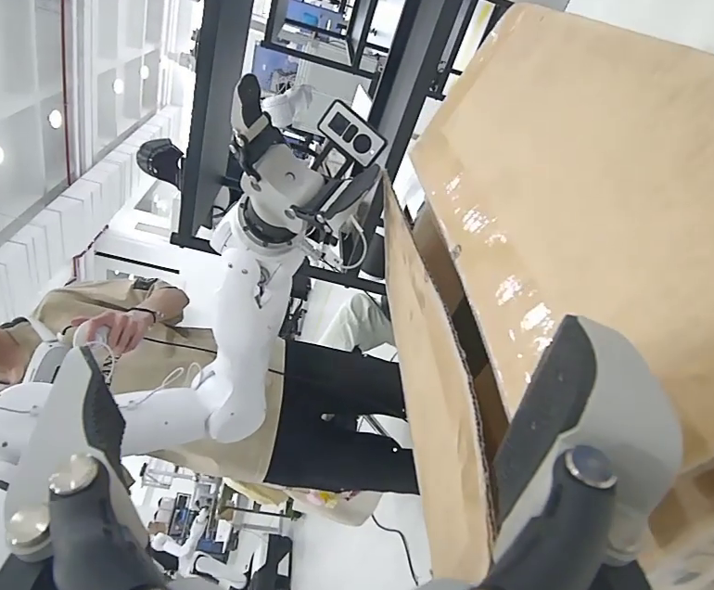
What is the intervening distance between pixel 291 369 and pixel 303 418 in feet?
0.36

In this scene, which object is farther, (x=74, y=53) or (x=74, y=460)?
(x=74, y=53)

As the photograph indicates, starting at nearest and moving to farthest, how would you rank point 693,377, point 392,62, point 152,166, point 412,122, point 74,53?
1. point 693,377
2. point 412,122
3. point 392,62
4. point 152,166
5. point 74,53

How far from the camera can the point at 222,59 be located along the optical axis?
755 millimetres

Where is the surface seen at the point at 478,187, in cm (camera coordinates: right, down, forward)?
(7.6, -6.4, 28.0)

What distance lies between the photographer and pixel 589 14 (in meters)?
0.48

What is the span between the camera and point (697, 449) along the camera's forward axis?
0.366 feet

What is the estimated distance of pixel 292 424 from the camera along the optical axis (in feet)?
3.17

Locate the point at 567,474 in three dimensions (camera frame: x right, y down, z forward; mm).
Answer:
(31, 27, 67)

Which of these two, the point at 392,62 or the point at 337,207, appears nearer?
the point at 337,207

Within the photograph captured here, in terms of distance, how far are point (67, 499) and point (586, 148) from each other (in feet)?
0.72

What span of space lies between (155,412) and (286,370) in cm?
41.9

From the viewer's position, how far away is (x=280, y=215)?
42.1cm

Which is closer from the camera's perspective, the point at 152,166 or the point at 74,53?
the point at 152,166

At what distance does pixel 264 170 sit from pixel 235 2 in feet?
1.77

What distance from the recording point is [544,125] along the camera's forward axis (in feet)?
0.77

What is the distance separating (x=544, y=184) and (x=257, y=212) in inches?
11.39

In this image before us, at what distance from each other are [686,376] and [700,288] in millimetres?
27

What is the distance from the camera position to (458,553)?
0.21 metres

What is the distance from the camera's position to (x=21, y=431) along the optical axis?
48.8cm

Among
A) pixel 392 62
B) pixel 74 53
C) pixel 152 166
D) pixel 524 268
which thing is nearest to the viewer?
pixel 524 268

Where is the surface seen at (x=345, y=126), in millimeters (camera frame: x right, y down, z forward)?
(-11, -161, 443)

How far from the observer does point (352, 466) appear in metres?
1.01
